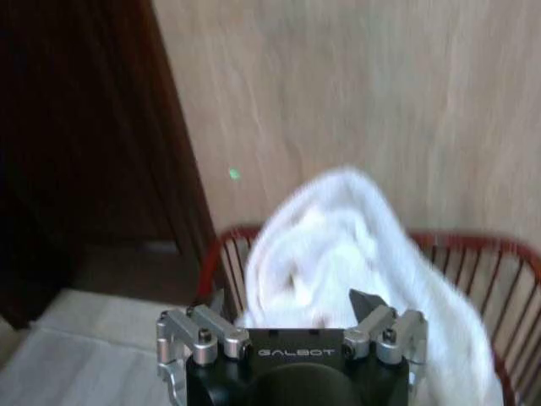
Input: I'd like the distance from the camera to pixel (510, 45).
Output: about 9.6 inches
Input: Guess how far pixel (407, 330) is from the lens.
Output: about 5.3 inches
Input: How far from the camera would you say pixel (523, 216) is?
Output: about 12.3 inches
